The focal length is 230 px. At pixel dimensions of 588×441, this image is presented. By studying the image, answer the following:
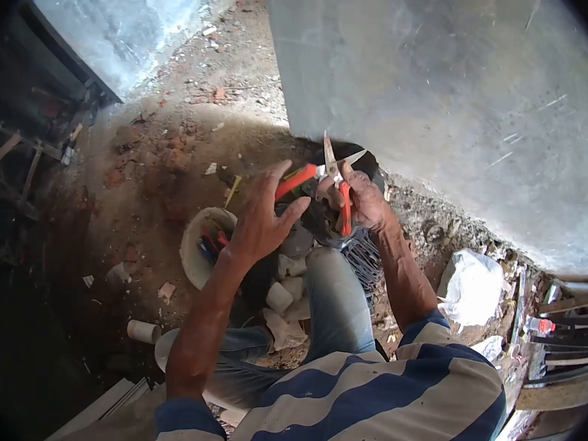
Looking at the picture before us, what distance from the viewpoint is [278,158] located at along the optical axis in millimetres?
858

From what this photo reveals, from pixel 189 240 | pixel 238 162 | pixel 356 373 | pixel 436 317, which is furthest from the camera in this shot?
pixel 238 162

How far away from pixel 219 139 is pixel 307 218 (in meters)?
0.67

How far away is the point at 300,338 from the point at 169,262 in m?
0.60

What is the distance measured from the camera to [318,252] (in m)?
0.61

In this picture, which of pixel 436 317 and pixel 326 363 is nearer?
pixel 436 317

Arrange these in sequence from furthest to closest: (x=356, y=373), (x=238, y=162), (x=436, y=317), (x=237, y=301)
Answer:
1. (x=238, y=162)
2. (x=237, y=301)
3. (x=436, y=317)
4. (x=356, y=373)

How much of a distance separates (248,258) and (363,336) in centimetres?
39.1

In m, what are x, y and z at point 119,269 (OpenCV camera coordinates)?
(-0.861, 0.241, 0.855)

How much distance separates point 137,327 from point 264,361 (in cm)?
53.8

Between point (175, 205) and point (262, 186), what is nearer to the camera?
point (262, 186)

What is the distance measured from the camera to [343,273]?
0.56 meters

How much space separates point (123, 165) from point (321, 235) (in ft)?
3.81

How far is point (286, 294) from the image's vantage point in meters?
0.70

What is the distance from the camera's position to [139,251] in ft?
2.81

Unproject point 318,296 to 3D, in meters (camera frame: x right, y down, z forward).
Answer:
(0.062, 0.197, 0.562)

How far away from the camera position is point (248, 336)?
0.57 metres

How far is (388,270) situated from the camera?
0.38 m

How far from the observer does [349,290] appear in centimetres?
54.1

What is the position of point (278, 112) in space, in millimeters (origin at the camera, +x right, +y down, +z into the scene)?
(-75, -516, 995)

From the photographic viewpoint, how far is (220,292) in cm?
28.6

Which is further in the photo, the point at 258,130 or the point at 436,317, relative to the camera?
the point at 258,130

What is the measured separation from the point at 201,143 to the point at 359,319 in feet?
3.17
